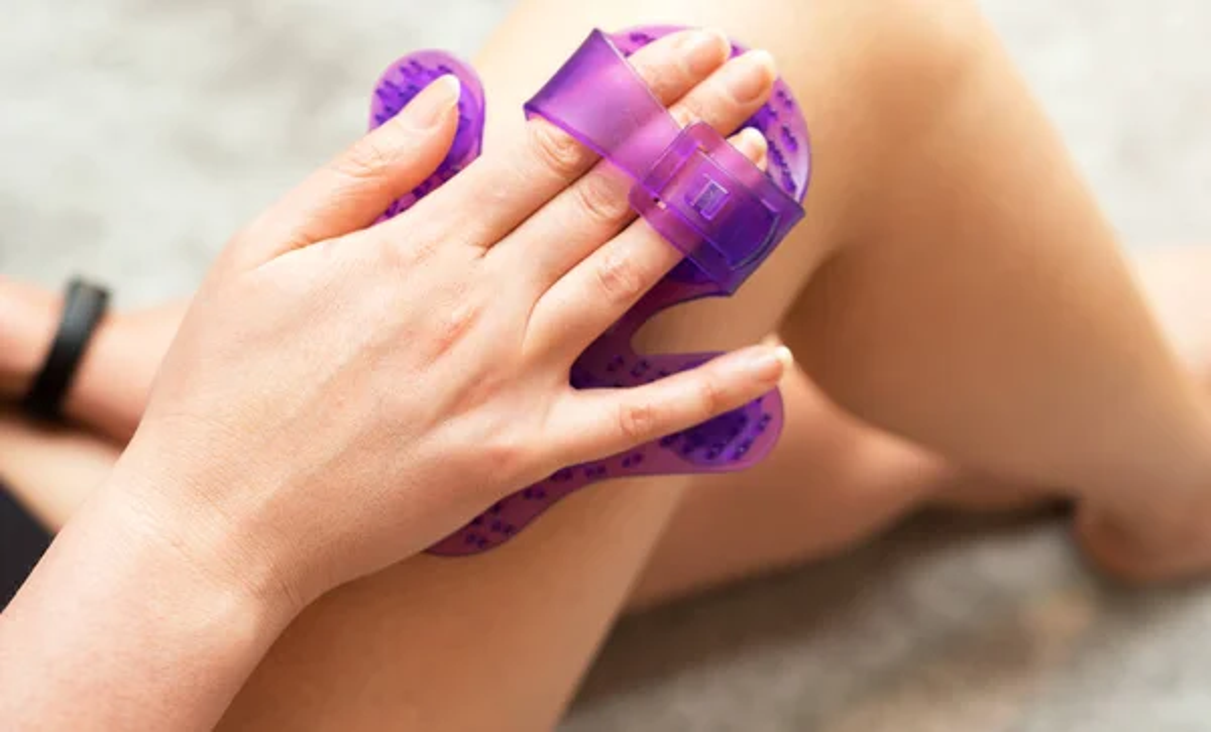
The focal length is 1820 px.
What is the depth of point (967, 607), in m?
0.76
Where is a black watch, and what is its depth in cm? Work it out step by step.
Position in the image: (67, 349)
Edges: (37, 418), (93, 285)
Size in pixels = √((93 - 37)² + (418 - 285)²) = 144 px
Physical size ≈ 4.7 cm
Depth = focal length × physical size / size in pixels = 1820 × 4.7 / 144 = 59.4 cm
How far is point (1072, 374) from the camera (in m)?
0.57
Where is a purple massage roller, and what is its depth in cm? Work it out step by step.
Position in the image: (675, 208)
Edges: (618, 35), (667, 474)
Size in pixels = √((667 - 618)² + (474 - 35)²) = 442 px
Physical size ≈ 10.8 cm
Depth = focal length × physical size / size in pixels = 1820 × 10.8 / 442 = 44.5 cm
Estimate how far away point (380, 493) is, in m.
0.45
